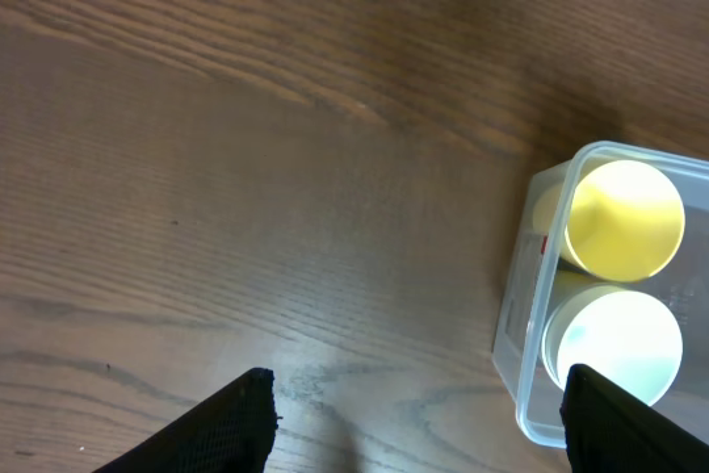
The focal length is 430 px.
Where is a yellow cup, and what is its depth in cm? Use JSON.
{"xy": [624, 231], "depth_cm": 31.4}
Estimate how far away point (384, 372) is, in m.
0.34
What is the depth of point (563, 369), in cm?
24.4
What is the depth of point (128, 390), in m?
0.33
